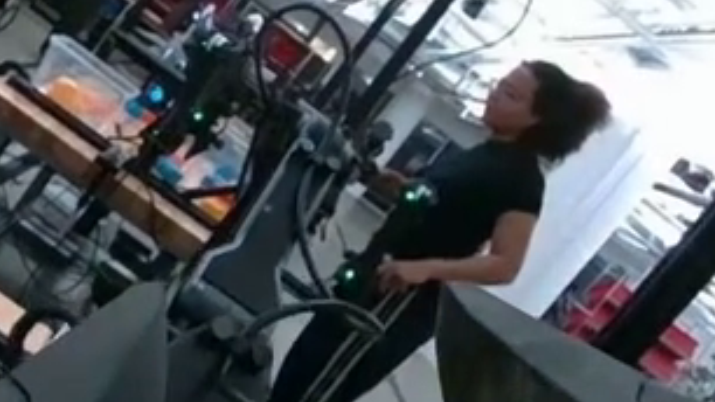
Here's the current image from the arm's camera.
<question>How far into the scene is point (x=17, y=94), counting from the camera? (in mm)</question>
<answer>~1683 mm</answer>
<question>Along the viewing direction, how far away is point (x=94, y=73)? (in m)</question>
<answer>~1.931 m</answer>
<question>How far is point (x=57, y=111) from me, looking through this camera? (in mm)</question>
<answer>~1774 mm</answer>
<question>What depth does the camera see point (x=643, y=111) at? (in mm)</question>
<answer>~4987 mm</answer>
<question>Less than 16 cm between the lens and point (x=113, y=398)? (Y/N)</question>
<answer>Y</answer>
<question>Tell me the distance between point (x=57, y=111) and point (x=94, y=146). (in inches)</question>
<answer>~5.7 in</answer>
